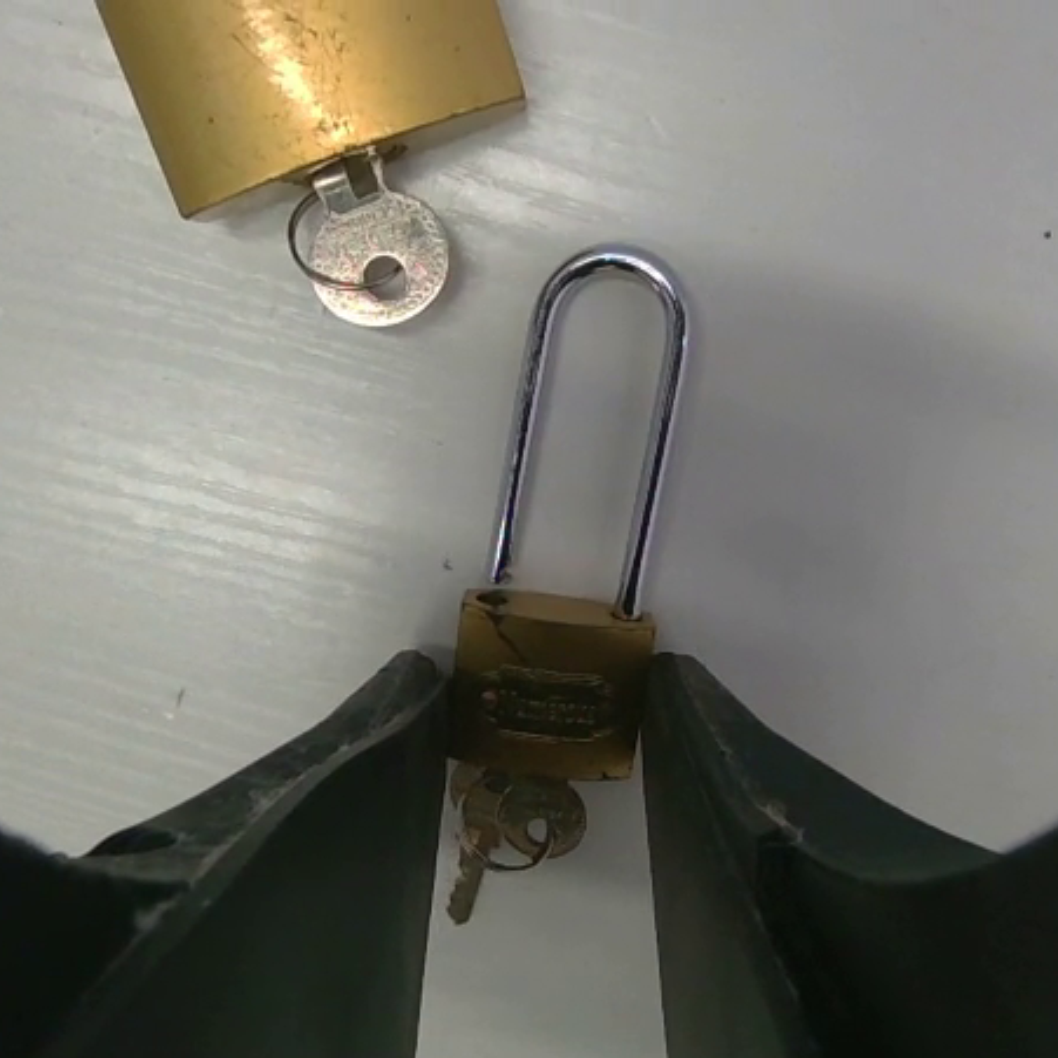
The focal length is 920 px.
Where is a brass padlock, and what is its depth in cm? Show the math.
Pixel: (552, 667)
Endpoints: (541, 775), (599, 250)
Apparent span = √((599 − 541)² + (775 − 250)²) = 528 px
True span ≈ 8.0 cm
Depth = focal length × true span / apparent span = 920 × 8.0 / 528 = 13.9 cm
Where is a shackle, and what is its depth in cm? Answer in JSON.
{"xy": [604, 259], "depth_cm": 13.4}
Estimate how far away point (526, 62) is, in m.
0.128
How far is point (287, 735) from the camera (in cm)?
15.4
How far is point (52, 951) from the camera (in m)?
0.039
